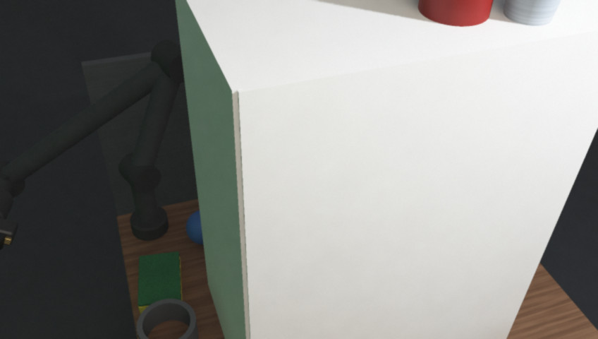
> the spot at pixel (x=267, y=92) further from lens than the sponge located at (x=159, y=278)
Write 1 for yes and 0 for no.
0
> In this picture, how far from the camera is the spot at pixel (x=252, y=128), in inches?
21.1 inches.
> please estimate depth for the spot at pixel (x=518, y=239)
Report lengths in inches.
32.1 inches.
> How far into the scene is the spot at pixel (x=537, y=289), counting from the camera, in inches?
42.6 inches.
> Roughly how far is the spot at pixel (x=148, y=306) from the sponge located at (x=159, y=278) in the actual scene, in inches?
2.9 inches.
